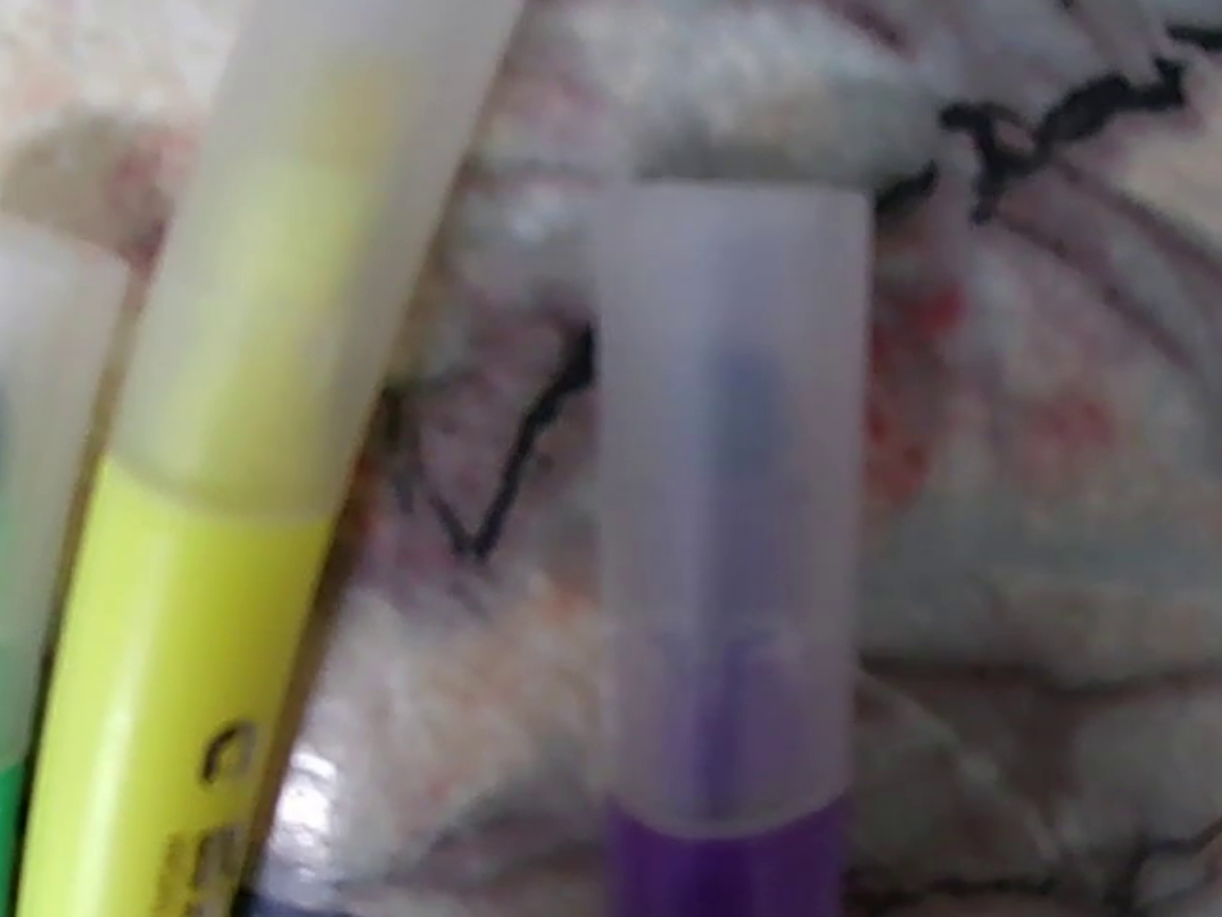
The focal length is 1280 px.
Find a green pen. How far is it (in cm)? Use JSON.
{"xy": [0, 314], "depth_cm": 6.7}
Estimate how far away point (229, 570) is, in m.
0.069
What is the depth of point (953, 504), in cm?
8.1
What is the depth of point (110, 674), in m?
0.069
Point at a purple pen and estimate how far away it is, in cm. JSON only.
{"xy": [730, 287], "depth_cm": 6.3}
